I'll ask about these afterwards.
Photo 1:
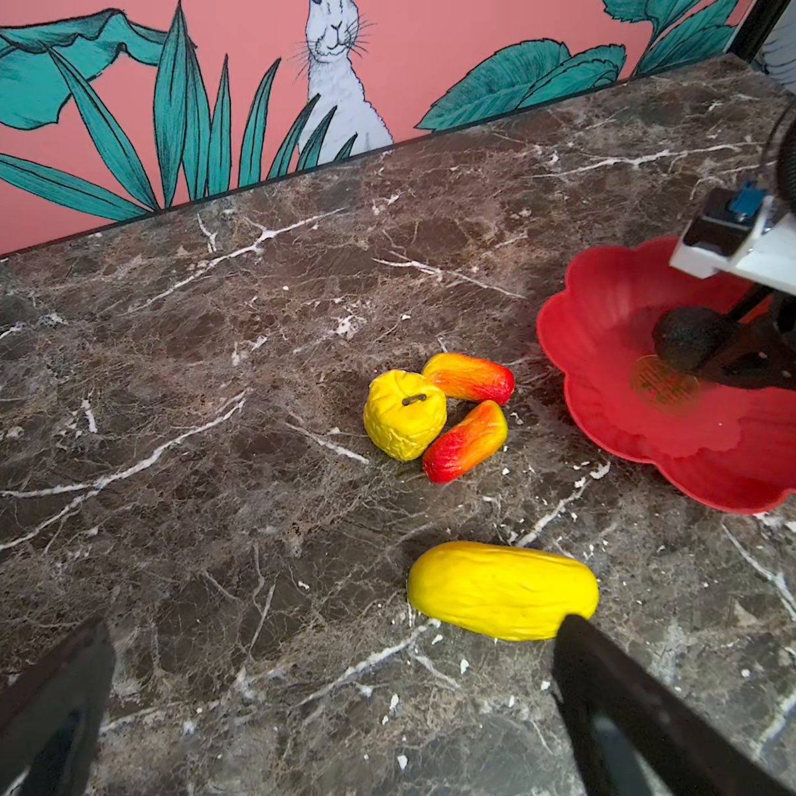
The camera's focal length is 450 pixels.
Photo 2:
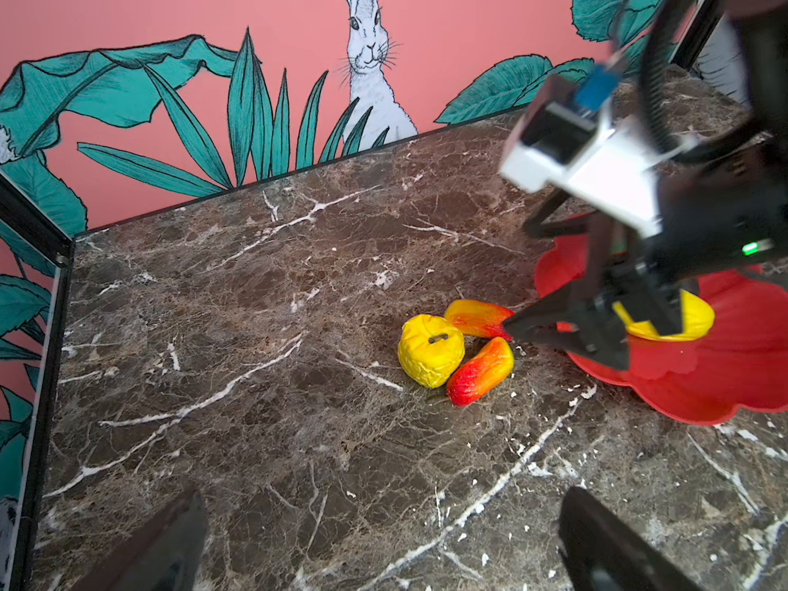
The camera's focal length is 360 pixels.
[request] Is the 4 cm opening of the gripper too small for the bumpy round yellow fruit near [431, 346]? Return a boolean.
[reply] true
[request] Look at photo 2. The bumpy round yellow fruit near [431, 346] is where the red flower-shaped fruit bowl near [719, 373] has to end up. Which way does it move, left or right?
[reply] left
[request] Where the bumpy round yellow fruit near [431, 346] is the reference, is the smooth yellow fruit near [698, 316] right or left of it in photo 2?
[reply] right
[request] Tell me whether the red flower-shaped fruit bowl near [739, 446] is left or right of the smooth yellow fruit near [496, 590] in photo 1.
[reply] right
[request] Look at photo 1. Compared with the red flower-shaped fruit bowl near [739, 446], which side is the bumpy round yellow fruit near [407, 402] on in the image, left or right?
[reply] left
